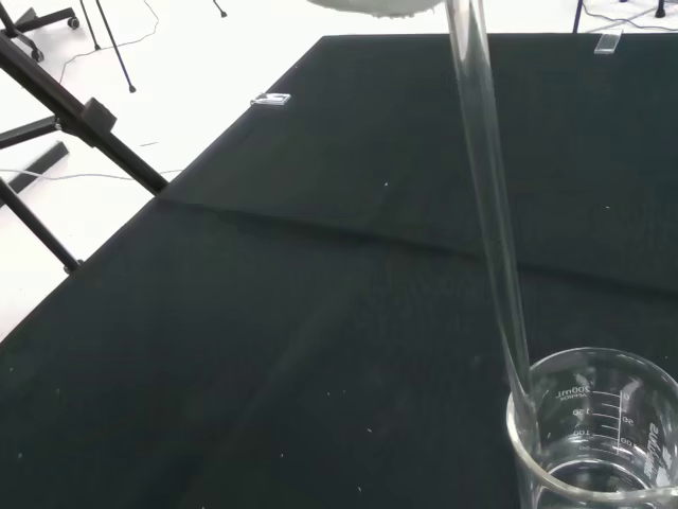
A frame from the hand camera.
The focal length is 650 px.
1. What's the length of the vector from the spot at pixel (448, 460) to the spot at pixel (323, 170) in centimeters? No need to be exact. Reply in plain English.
The spot at pixel (448, 460) and the spot at pixel (323, 170) are 32 cm apart.
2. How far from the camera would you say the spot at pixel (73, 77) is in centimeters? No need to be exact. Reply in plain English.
In this image, the depth of the spot at pixel (73, 77) is roughly 311 cm.
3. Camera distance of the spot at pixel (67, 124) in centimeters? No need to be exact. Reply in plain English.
In camera coordinates, the spot at pixel (67, 124) has a depth of 61 cm.
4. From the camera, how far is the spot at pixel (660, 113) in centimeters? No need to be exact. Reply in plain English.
The spot at pixel (660, 113) is at a depth of 54 cm.
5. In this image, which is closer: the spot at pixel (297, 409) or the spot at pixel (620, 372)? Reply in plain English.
Between the spot at pixel (620, 372) and the spot at pixel (297, 409), the nearer to the camera turns out to be the spot at pixel (620, 372).
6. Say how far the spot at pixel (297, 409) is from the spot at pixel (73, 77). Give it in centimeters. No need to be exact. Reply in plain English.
A string stretched from the spot at pixel (297, 409) to the spot at pixel (73, 77) would measure 313 cm.
